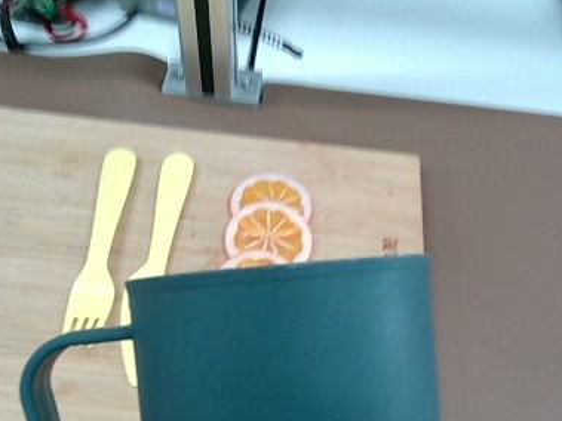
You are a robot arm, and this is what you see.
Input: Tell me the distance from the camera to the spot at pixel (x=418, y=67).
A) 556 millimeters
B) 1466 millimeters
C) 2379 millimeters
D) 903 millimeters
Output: A) 556 millimeters
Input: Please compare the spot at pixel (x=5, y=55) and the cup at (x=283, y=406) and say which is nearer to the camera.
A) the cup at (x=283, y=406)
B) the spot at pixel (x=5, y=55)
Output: A) the cup at (x=283, y=406)
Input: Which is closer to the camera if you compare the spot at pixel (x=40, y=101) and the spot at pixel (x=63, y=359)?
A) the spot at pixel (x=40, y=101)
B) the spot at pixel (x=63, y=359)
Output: B) the spot at pixel (x=63, y=359)
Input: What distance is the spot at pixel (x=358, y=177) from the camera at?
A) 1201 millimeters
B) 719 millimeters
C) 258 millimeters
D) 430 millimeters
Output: D) 430 millimeters
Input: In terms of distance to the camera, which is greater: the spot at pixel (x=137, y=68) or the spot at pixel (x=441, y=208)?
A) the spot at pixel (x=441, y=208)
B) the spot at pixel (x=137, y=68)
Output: B) the spot at pixel (x=137, y=68)
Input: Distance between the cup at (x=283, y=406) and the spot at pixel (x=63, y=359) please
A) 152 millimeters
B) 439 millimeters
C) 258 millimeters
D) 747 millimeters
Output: C) 258 millimeters
